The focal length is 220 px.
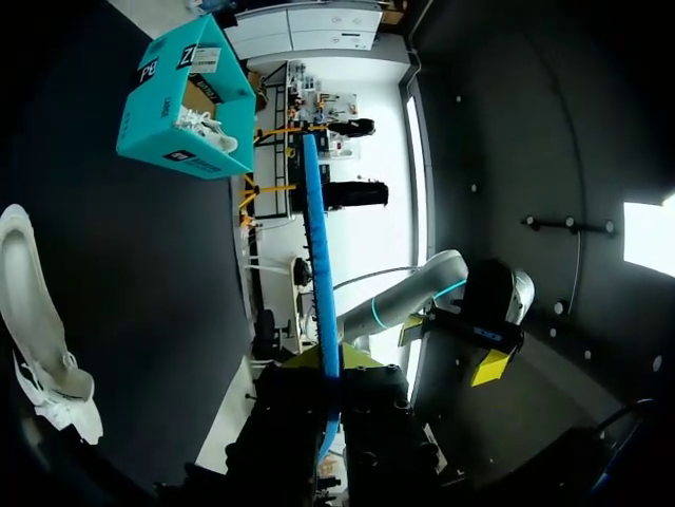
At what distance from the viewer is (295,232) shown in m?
3.119

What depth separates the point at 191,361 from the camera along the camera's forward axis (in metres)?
0.439

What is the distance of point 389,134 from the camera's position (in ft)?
9.954

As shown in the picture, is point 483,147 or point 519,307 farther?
point 483,147

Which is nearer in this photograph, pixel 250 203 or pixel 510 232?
pixel 510 232

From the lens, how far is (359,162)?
10.011ft

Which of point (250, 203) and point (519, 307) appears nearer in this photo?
point (519, 307)

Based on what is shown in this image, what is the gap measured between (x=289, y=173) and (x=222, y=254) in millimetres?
2117

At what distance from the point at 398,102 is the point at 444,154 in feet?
4.067

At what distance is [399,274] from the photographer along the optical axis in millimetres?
3380

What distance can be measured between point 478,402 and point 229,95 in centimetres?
413.6

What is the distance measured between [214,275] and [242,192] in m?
1.898

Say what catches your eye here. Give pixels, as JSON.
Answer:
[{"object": "insole", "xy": [320, 265]}]

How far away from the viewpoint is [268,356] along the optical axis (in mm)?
2196

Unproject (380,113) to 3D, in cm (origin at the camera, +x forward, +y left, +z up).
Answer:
(295.9, -71.8, 231.8)

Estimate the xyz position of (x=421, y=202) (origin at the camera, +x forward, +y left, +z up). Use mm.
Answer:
(2854, -1192, 785)

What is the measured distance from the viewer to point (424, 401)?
132.76 inches

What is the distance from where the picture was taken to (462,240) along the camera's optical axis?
2.911 metres
